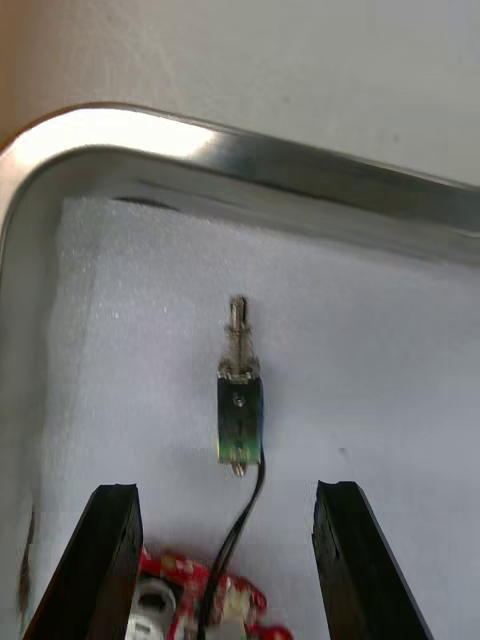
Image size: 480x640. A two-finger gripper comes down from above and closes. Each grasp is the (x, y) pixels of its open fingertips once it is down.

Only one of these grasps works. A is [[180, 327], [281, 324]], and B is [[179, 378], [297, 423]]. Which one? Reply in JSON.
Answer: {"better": "B", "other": "slips"}

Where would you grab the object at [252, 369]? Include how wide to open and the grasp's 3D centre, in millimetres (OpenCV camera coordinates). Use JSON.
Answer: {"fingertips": [[184, 390], [291, 389]], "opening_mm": 35, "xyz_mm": [2, 26, 130]}

